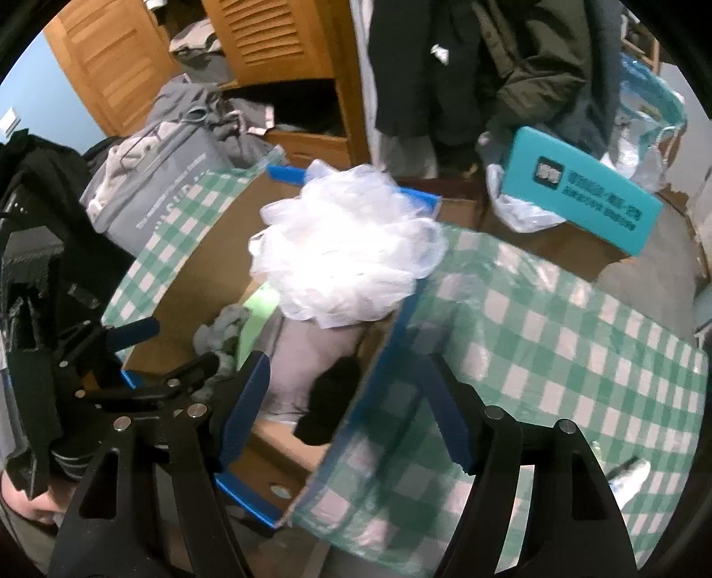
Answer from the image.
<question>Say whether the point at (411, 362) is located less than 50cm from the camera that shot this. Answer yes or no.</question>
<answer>Yes.</answer>
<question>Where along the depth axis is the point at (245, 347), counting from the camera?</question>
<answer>27.3cm.</answer>
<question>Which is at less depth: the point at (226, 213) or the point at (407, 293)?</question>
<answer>The point at (407, 293).</answer>
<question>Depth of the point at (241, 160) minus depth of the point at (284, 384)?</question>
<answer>55.7cm.</answer>
